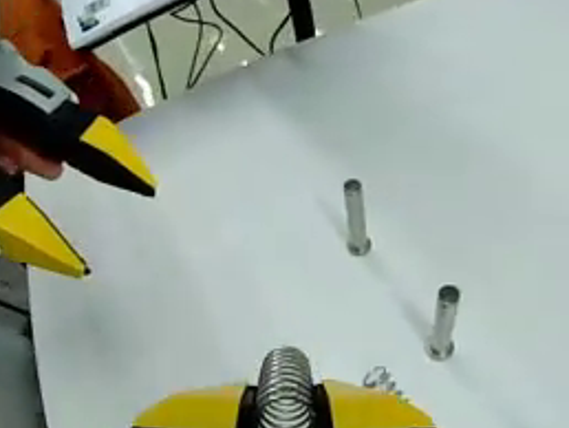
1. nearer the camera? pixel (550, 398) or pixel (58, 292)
Pixel (550, 398).
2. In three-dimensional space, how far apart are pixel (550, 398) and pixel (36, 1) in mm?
About 939 mm.
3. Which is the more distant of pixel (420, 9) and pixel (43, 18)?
Pixel (43, 18).
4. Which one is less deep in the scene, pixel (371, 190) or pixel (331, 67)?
Pixel (371, 190).
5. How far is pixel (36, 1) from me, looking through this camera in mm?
About 721 mm.
